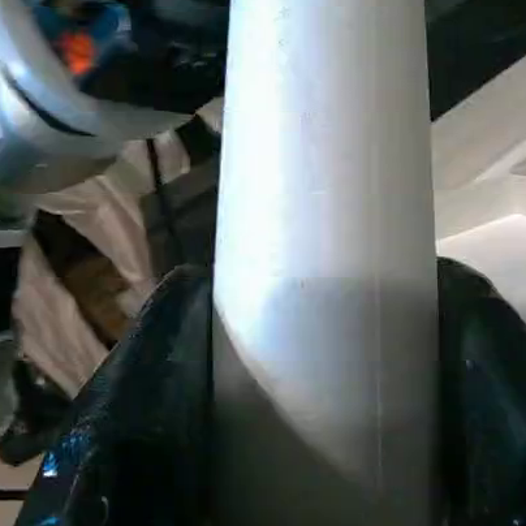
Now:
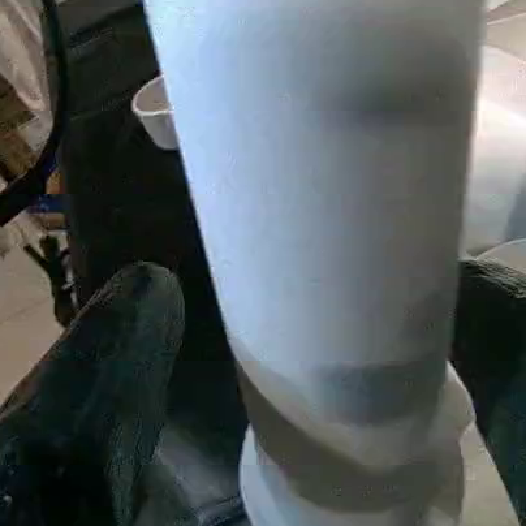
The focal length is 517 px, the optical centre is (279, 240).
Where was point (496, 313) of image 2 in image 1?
on the gripper
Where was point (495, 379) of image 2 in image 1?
on the gripper
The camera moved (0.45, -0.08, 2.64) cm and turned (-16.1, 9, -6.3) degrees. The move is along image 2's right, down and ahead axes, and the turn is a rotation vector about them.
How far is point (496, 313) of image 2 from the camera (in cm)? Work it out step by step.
Same point in image 1: it moves with the camera, so can't triangulate
Estimated depth ≈ 8.1 cm
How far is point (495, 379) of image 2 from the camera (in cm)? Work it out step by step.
Same point in image 1: it moves with the camera, so can't triangulate
Estimated depth ≈ 8.0 cm
